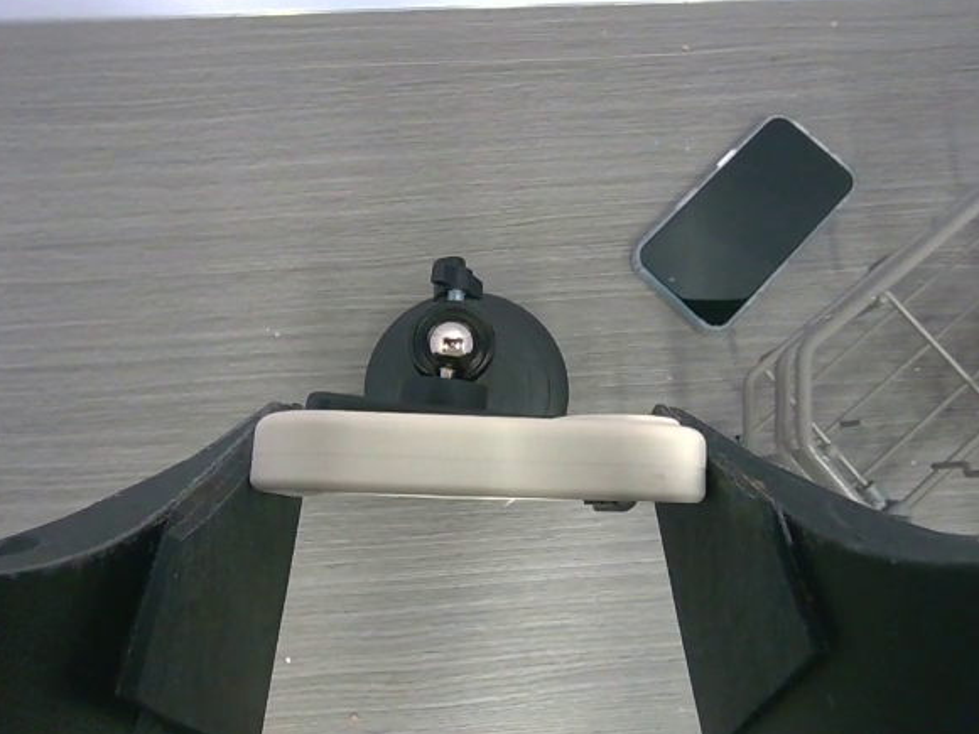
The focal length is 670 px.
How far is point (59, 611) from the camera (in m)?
0.063
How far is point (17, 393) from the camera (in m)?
0.396
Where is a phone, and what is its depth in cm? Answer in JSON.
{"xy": [775, 186], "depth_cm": 42.3}
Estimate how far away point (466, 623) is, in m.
0.370
